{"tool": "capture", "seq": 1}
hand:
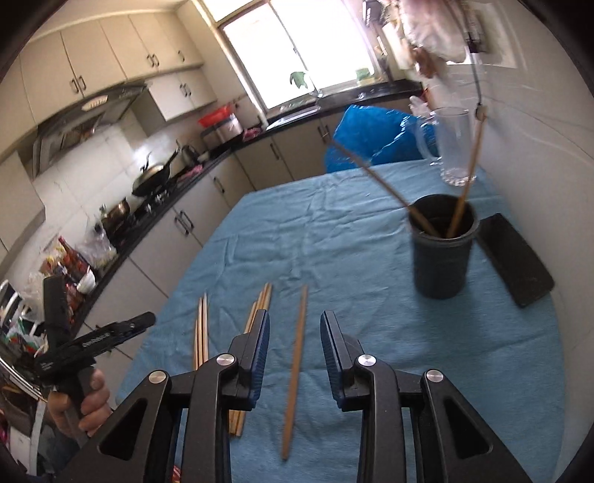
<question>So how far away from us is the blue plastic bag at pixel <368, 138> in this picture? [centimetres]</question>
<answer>70.8cm</answer>
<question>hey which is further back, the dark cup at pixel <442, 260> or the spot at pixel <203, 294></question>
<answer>the spot at pixel <203, 294></answer>
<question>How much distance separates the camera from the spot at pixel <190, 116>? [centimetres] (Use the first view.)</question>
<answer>179.8cm</answer>
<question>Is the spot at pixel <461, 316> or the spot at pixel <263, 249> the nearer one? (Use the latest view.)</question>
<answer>the spot at pixel <461, 316></answer>
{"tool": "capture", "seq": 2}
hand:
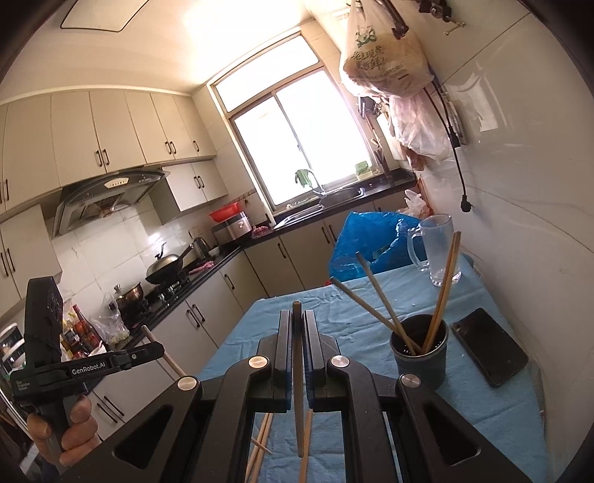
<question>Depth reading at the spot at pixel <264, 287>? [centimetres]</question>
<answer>197.9cm</answer>
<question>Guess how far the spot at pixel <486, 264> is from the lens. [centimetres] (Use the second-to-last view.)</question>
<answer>22.5cm</answer>
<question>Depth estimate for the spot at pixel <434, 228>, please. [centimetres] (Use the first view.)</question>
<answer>22.8cm</answer>
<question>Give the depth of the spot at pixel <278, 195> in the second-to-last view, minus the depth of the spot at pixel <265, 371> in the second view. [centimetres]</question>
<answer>55.1cm</answer>
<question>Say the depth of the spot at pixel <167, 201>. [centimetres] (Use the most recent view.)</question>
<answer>166.0cm</answer>
